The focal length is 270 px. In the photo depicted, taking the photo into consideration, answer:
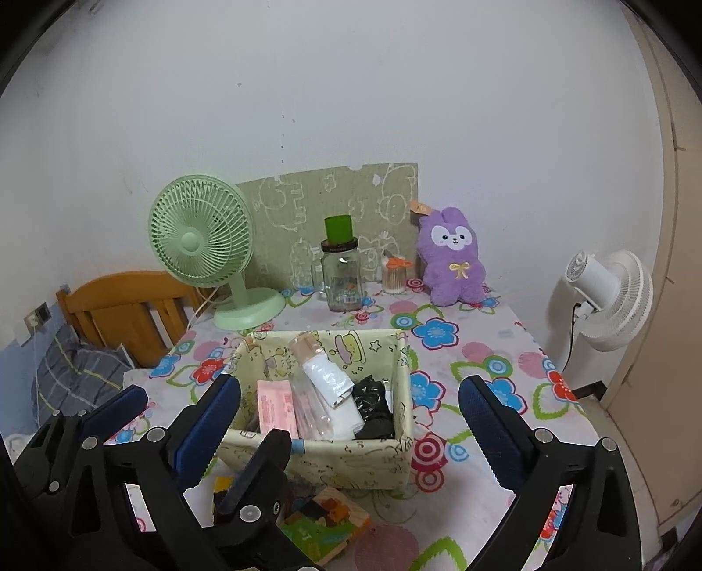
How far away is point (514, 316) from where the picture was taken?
46.1cm

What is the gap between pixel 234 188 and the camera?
388mm

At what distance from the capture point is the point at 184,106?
45.6 cm

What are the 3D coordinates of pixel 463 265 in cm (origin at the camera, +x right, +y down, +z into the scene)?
(23.0, -7.1, 50.6)

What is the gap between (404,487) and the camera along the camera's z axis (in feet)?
0.719

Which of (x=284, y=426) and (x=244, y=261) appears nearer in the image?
(x=284, y=426)

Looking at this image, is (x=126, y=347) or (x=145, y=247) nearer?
(x=145, y=247)

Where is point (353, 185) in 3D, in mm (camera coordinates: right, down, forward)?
(11, -261, 570)

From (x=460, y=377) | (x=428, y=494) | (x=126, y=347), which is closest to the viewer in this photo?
(x=428, y=494)

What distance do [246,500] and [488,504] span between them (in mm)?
247

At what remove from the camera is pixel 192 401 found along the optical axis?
1.152 feet

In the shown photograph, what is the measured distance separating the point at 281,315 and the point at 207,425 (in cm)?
50.0

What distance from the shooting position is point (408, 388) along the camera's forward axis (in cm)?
22.6

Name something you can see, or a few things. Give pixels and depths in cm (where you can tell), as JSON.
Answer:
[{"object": "flowered tablecloth", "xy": [482, 351], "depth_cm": 39.0}, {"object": "purple plush rabbit", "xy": [452, 259], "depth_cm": 50.9}, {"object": "crumpled black bag", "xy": [373, 408], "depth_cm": 28.1}, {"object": "white fan", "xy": [610, 294]}, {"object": "pale yellow cartoon-print fabric basket", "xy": [333, 465], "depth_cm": 19.9}, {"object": "pink pack", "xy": [274, 406], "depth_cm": 27.2}]

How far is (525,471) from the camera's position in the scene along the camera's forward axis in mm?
54

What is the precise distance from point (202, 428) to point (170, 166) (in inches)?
29.06

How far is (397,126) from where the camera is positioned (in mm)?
501

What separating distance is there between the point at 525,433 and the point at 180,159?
0.788 meters
